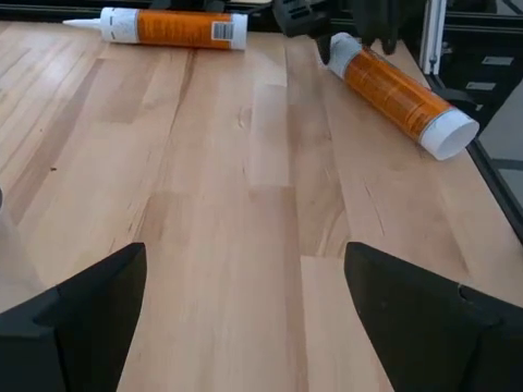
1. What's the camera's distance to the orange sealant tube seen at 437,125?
The orange sealant tube seen at 437,125 sits about 35.6 centimeters away.
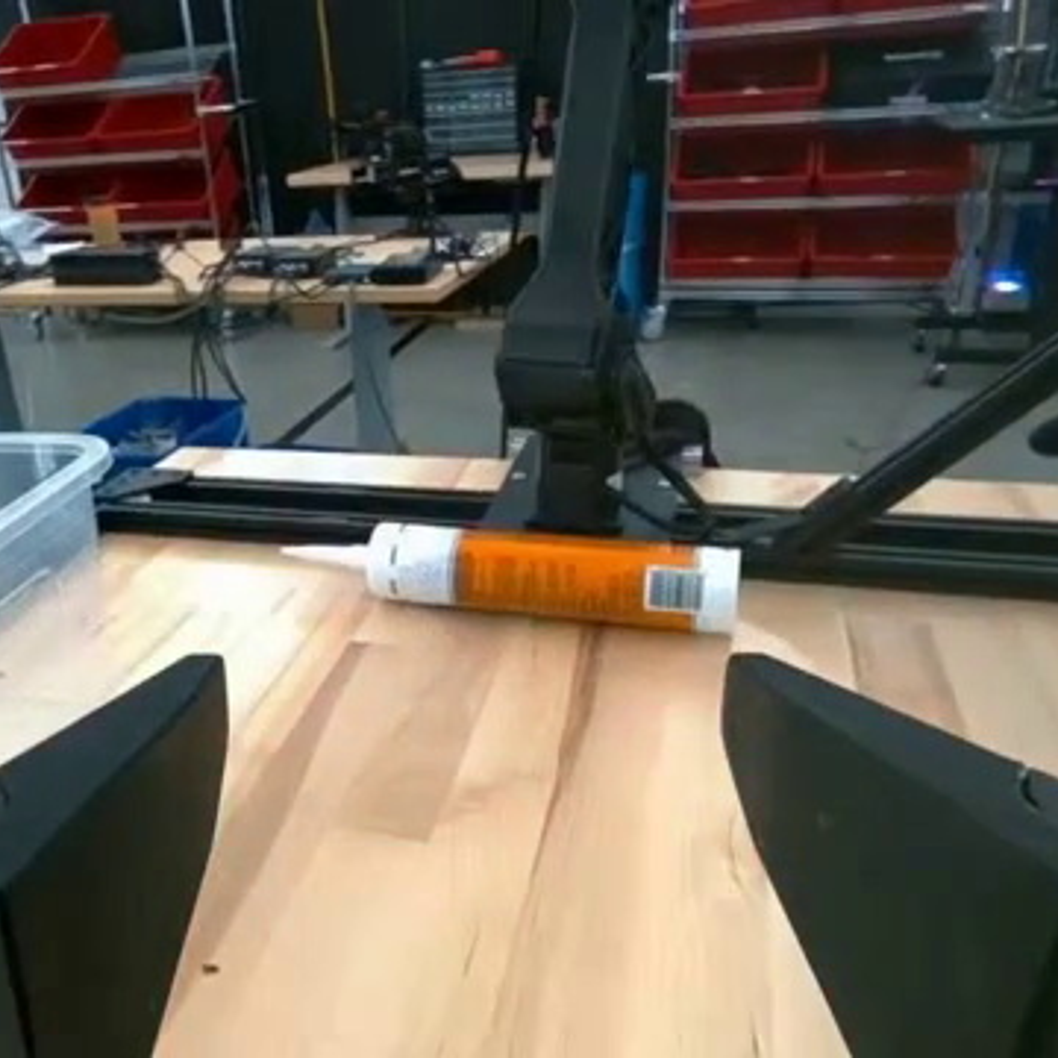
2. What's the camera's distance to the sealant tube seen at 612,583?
The sealant tube seen at 612,583 sits about 54.1 centimeters away.
